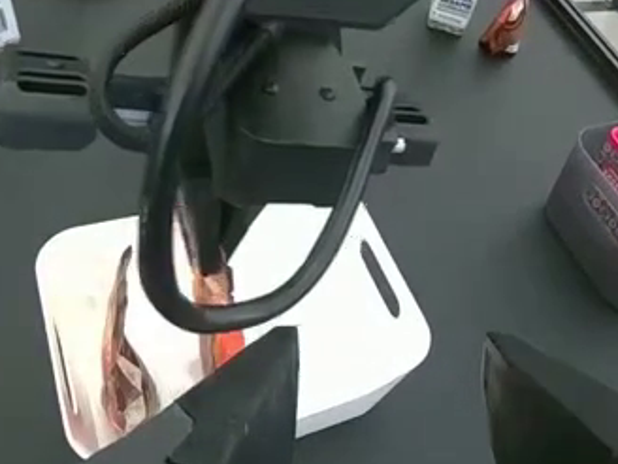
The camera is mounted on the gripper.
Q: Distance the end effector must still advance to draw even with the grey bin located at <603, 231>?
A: 34.7 cm in the pointing direction.
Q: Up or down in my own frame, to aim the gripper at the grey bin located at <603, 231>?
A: Move the gripper down.
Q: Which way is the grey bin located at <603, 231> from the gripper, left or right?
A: It's right for the grey bin located at <603, 231>.
